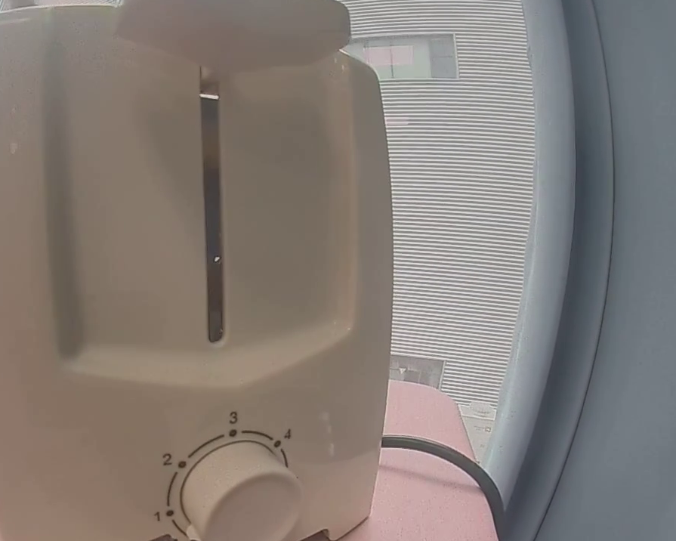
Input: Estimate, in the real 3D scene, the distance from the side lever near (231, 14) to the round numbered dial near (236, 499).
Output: about 10.1cm
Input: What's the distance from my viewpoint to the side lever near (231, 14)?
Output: about 6.7cm
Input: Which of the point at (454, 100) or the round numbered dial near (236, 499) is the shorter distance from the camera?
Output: the round numbered dial near (236, 499)
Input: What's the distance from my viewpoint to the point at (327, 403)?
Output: about 11.1cm
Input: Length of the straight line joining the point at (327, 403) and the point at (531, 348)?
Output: about 39.1cm
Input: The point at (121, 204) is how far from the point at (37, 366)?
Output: about 3.9cm
